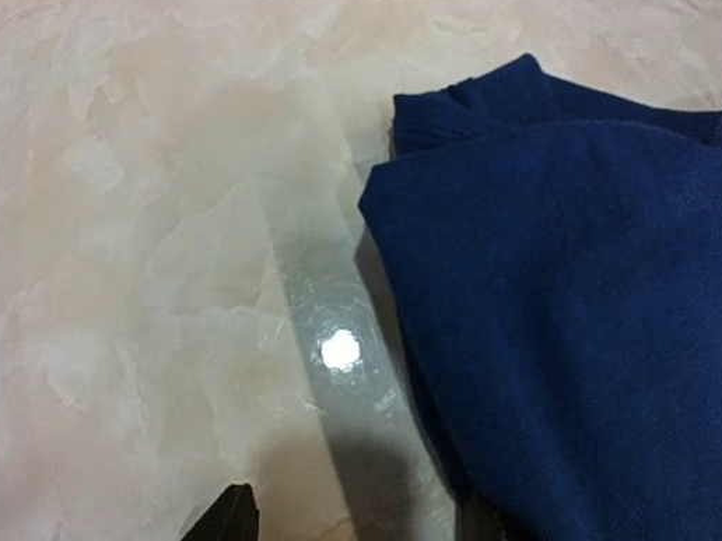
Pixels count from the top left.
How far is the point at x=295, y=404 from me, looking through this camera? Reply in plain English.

The camera is 4.1 inches from the point at x=295, y=404.

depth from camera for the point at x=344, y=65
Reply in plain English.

The point at x=344, y=65 sits about 5.4 inches away.

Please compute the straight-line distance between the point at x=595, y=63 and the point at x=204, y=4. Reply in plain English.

5.6 inches

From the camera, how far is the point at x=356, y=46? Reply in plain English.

It's roughly 5.5 inches from the lens.

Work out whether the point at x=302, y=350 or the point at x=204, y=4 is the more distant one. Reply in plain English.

Farther: the point at x=204, y=4

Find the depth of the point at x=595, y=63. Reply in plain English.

5.7 inches, roughly.

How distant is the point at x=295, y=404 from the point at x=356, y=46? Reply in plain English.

Close to 4.3 inches.

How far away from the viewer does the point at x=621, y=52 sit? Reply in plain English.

5.9 inches, roughly.

